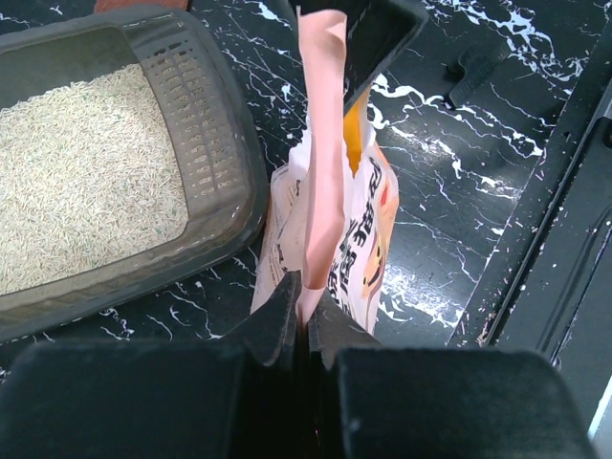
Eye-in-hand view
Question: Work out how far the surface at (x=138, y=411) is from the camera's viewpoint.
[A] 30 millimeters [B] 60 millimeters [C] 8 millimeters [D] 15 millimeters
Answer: [A] 30 millimeters

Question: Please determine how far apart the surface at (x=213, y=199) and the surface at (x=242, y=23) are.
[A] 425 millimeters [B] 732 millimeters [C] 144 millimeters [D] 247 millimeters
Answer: [D] 247 millimeters

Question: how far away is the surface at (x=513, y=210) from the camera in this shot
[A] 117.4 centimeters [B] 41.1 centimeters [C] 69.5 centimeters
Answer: [B] 41.1 centimeters

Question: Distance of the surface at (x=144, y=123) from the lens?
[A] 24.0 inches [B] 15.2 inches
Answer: [B] 15.2 inches

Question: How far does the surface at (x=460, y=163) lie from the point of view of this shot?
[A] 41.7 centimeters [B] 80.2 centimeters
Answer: [A] 41.7 centimeters

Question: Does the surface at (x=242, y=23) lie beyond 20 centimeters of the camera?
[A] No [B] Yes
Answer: [B] Yes

